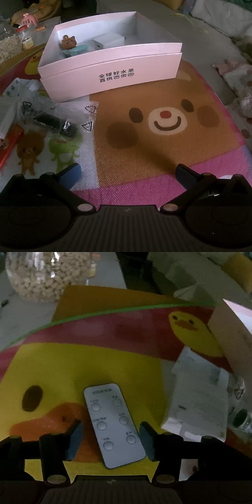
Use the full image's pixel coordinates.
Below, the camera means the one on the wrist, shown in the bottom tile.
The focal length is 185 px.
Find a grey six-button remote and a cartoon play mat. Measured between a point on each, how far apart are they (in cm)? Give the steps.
Grey six-button remote: at (114, 425), depth ≈ 16.4 cm
Cartoon play mat: at (51, 371), depth ≈ 20.0 cm
Difference across the image ≈ 8.6 cm
Depth difference = 20.0 − 16.4 = 3.6 cm
Distance = √(difference across the image² + depth difference²) = √(8.6² + 3.6²) = 9.3 cm
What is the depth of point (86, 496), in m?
0.05
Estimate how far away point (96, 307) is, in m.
0.30
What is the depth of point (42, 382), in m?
0.19
